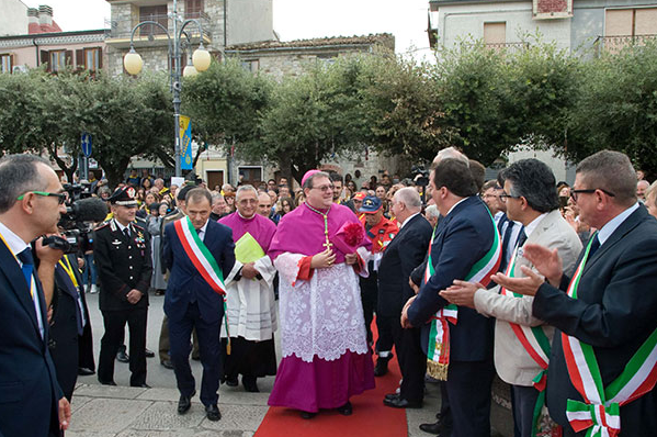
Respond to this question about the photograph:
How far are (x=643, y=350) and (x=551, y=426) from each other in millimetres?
726

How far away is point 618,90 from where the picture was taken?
1666 centimetres

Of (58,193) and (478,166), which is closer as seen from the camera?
(58,193)

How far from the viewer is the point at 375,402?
553 cm

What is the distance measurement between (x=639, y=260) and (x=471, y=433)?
168 centimetres

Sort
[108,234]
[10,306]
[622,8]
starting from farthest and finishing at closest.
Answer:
[622,8] > [108,234] > [10,306]

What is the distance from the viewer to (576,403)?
8.70 feet

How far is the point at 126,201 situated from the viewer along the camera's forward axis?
20.8 feet

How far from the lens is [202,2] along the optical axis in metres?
33.9

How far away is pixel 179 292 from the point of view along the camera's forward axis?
5.28 m

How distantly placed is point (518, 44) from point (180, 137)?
52.6ft

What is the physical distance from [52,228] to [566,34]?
26484mm

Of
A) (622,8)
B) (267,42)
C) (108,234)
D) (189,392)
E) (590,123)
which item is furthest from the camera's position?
(267,42)

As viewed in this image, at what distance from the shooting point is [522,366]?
3.27m

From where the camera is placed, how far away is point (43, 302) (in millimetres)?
2652

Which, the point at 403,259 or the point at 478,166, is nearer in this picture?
the point at 478,166

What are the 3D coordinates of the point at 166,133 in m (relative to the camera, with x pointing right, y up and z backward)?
(-6.55, 3.42, -24.86)

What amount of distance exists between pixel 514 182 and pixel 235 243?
346cm

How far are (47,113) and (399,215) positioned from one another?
20283 mm

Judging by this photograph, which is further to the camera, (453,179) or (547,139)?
(547,139)

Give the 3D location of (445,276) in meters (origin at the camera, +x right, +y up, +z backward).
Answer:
(0.72, -0.36, -3.70)

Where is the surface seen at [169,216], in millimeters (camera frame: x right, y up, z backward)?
(-1783, 13, -6863)

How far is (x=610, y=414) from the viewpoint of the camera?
8.39 ft
